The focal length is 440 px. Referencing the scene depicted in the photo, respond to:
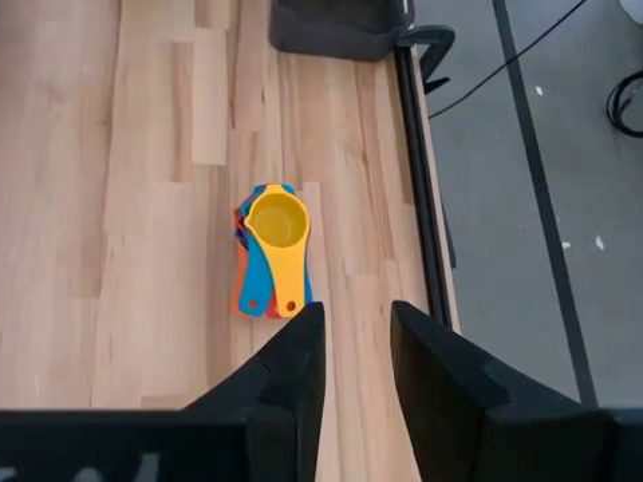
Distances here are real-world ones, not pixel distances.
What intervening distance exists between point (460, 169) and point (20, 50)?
1490mm

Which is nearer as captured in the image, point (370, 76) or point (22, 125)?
point (22, 125)

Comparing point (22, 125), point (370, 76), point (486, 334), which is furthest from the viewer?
point (486, 334)

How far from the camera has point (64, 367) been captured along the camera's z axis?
1.422 ft

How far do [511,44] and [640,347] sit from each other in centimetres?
140.7

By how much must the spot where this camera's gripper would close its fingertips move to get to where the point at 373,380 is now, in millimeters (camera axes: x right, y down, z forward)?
(51, 146, 403)

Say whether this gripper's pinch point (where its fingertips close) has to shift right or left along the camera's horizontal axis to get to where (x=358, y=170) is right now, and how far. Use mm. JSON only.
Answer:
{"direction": "right", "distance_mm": 39}

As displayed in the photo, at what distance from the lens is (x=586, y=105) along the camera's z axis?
2001 mm

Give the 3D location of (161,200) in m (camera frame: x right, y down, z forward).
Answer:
(-0.188, -0.048, 0.508)

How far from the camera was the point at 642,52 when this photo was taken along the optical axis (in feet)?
7.30

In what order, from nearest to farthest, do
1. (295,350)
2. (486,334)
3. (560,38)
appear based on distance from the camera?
(295,350)
(486,334)
(560,38)

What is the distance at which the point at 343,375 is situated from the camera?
504mm

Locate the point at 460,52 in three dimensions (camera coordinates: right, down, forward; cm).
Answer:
(60.6, -82.3, 189.3)

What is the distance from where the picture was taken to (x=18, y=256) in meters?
0.45

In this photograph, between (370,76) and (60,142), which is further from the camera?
(370,76)

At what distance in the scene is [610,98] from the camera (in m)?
2.06

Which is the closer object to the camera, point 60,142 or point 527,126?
point 60,142

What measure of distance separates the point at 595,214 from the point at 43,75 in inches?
77.76

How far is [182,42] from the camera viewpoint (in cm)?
57.5

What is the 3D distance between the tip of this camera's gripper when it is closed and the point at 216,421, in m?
0.08

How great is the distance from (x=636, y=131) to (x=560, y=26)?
25.20 inches

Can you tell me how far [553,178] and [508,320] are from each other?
675 millimetres

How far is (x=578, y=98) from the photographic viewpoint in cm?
200.1

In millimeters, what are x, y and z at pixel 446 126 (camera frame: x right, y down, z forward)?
(504, -461, 1747)

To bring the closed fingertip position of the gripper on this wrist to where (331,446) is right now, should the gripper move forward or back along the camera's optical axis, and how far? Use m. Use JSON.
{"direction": "forward", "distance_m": 0.369}

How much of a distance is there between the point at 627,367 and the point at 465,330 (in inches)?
27.64

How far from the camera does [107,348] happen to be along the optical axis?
44.8cm
